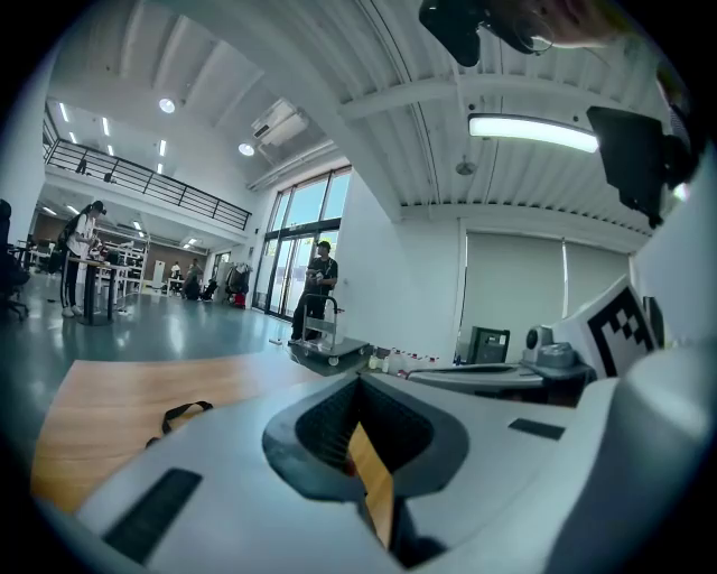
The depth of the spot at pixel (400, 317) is 2.65 meters.
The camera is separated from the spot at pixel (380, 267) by 2.94 meters.
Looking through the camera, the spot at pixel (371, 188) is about 2.06 meters away.
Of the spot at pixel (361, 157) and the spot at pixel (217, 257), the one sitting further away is the spot at pixel (217, 257).
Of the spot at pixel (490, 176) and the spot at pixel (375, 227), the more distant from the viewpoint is the spot at pixel (375, 227).
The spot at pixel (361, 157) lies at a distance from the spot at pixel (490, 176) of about 1.63 meters.
